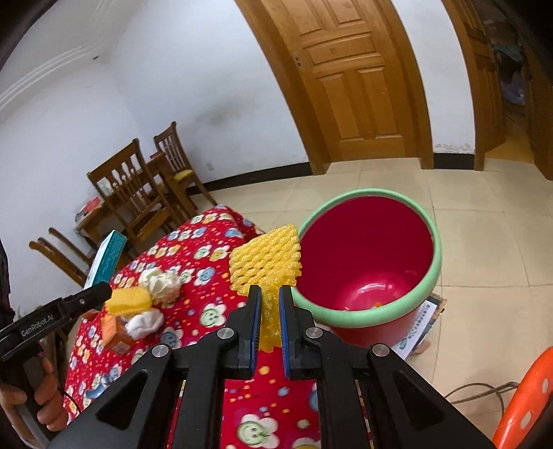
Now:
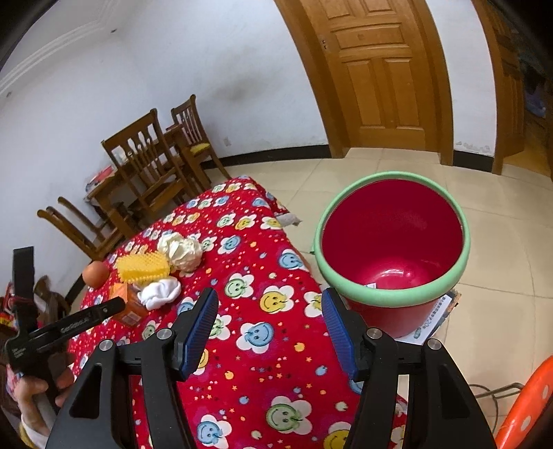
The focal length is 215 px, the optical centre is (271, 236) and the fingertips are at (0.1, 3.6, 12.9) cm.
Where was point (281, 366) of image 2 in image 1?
[249, 387]
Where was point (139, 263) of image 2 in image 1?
[125, 296]
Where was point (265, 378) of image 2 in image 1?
[236, 398]
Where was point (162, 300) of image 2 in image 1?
[147, 331]
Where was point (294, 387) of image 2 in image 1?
[261, 406]
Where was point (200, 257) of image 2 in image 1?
[178, 290]
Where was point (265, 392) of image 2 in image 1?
[236, 410]
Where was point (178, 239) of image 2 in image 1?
[157, 274]
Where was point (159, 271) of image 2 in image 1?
[142, 304]
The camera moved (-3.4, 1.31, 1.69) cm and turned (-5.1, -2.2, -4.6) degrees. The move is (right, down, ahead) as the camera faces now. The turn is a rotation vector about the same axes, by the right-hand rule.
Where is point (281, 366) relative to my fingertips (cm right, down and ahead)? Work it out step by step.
Same point in image 1: (249, 387)
Lens distortion: too large to triangulate
Estimated depth ≈ 16.1 cm
Right of the camera ≈ 0.9 cm
Down from the camera ≈ 11.3 cm
Offset = (right, down, depth) - fingertips = (0.9, 11.3, 16.1) - (0.1, 3.6, 12.9) = (0.8, 7.7, 3.2) cm
Between the fingers? no
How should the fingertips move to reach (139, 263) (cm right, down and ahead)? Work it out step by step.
Same point in image 1: (125, 296)
Lens distortion: too large to triangulate
Estimated depth ≈ 27.0 cm
Right of the camera ≈ -19.3 cm
Down from the camera ≈ 3.9 cm
Offset = (right, down, depth) - fingertips = (-19.3, 3.9, 27.0) - (0.1, 3.6, 12.9) = (-19.4, 0.3, 14.1) cm
Between the fingers? no
